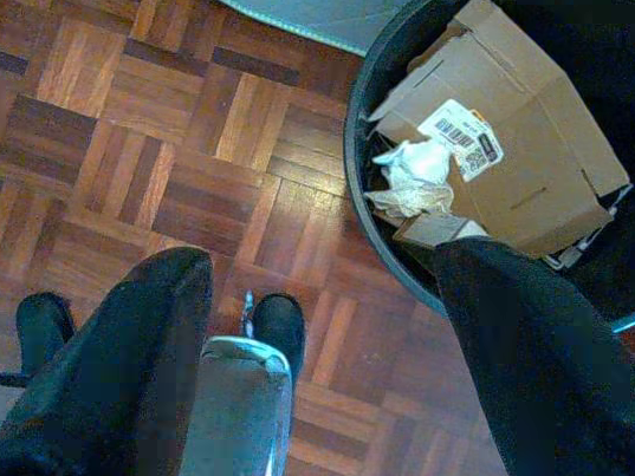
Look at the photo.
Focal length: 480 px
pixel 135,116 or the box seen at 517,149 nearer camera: box seen at 517,149
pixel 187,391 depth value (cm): 8.1
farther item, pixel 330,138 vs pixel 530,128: pixel 330,138
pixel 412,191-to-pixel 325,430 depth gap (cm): 17.4
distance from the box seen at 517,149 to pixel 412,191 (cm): 10.7
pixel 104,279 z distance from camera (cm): 67.1
